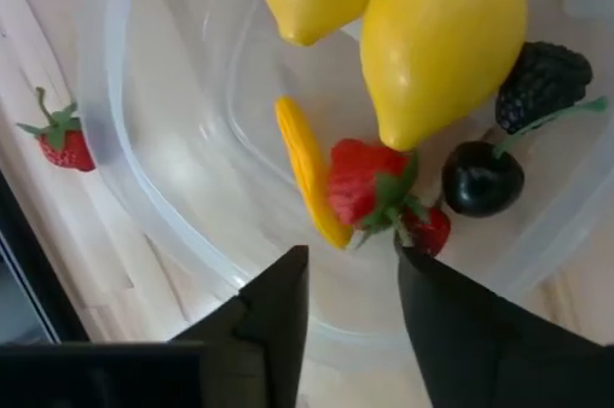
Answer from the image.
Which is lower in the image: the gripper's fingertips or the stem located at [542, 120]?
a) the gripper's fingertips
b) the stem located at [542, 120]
a) the gripper's fingertips

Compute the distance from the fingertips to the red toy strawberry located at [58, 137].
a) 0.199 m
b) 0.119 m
a) 0.199 m

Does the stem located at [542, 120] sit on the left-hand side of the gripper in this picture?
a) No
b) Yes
a) No

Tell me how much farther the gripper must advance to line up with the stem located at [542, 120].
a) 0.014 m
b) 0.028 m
a) 0.014 m

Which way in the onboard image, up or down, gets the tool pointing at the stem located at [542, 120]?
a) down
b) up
b) up

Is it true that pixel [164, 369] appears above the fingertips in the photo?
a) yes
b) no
b) no

